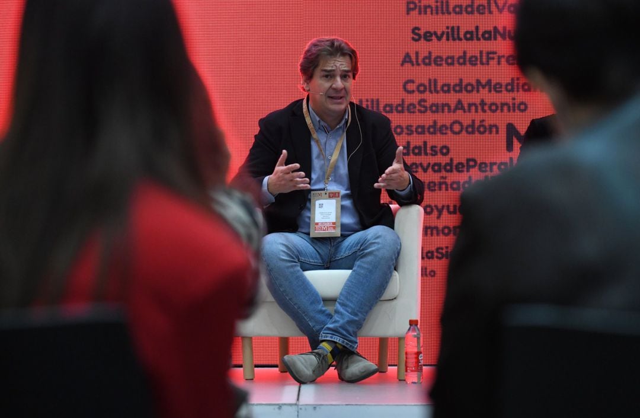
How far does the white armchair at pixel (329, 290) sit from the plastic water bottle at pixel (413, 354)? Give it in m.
0.43

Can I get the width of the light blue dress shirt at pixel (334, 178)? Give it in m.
0.57

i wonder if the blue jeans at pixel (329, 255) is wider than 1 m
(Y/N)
N

